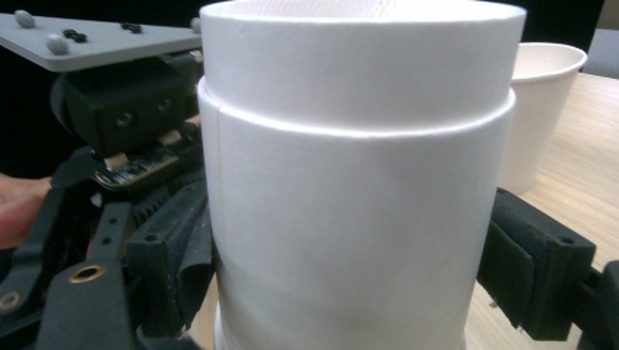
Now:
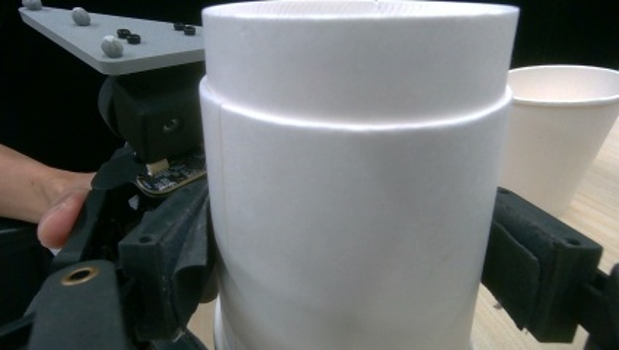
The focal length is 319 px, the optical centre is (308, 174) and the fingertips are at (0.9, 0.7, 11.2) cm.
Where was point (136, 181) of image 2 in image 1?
[95, 177]
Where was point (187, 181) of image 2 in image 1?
[147, 173]
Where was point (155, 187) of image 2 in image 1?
[115, 181]
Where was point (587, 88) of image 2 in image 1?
[541, 64]
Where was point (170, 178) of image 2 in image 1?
[129, 172]
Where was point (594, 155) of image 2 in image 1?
[553, 128]
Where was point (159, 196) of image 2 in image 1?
[120, 189]
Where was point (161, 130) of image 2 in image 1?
[115, 124]
